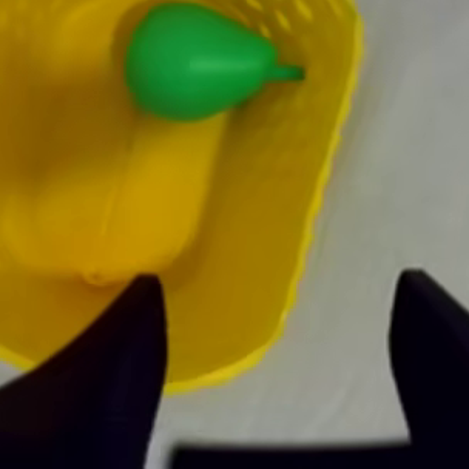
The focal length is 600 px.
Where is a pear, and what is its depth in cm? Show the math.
Pixel: (192, 57)
Edges: (126, 85), (253, 32)
Size in pixels = sqrt((253 - 126)**2 + (85 - 32)**2) = 138 px
Physical size ~ 7.3 cm
Distance from the camera = focal length * physical size / size in pixels = 600 * 7.3 / 138 = 31.7 cm
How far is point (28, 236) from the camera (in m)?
0.335
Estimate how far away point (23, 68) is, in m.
0.320
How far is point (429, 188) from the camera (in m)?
0.392
